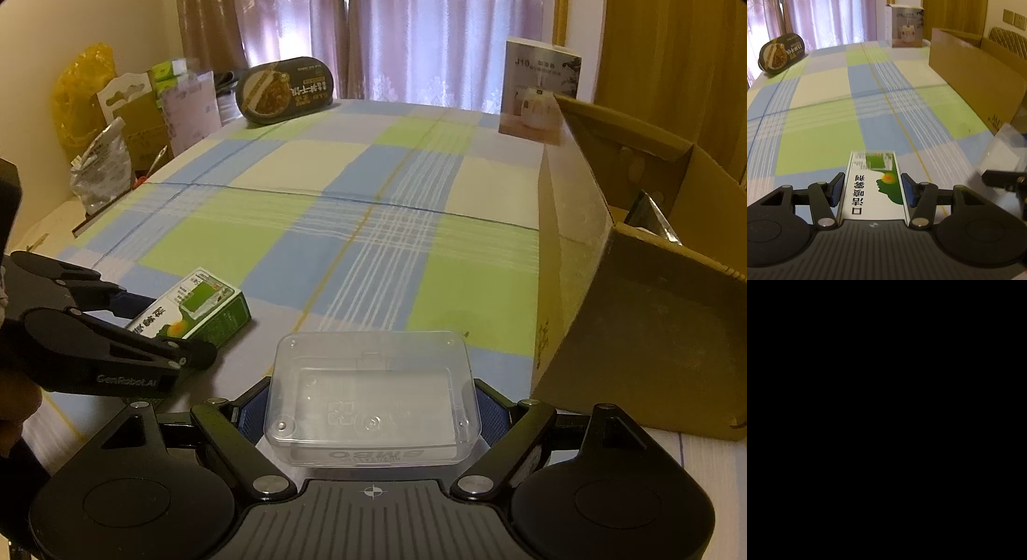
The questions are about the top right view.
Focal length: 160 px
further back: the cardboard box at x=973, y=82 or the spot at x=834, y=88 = The spot at x=834, y=88.
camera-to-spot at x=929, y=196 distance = 8.5 cm.
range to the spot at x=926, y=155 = 23.4 cm.
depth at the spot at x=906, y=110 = 30.5 cm.
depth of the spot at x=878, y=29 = 122.2 cm.
